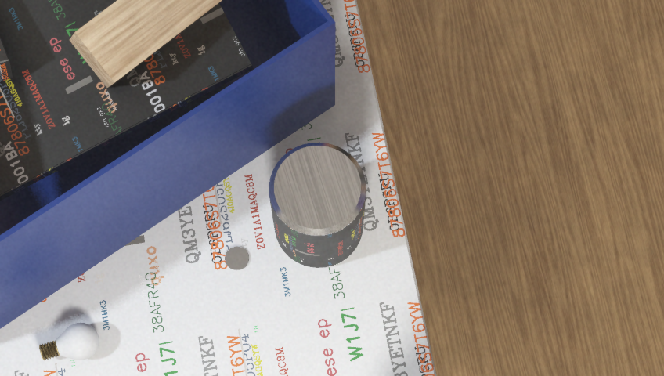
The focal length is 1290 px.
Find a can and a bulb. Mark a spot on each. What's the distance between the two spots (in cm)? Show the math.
Can: pixel (318, 204), depth ≈ 97.0 cm
Bulb: pixel (73, 343), depth ≈ 101.9 cm
Difference across the image ≈ 22.4 cm
Depth difference = 101.9 − 97.0 = 4.9 cm
Distance = √(difference across the image² + depth difference²) = √(22.4² + 4.9²) = 22.9 cm
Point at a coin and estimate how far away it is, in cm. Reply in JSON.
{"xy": [236, 258], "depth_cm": 106.8}
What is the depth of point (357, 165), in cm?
98.1
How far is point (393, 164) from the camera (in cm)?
189.9
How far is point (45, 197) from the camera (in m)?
1.083
